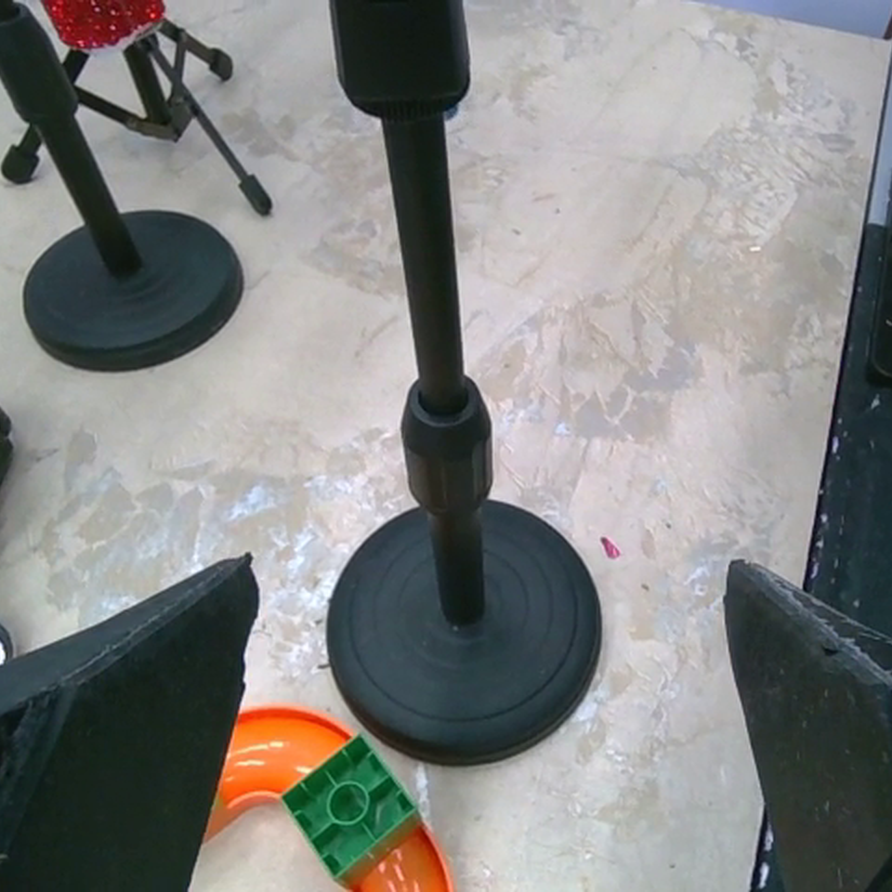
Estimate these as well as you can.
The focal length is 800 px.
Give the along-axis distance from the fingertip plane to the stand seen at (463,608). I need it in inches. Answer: 3
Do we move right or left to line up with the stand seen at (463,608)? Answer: left
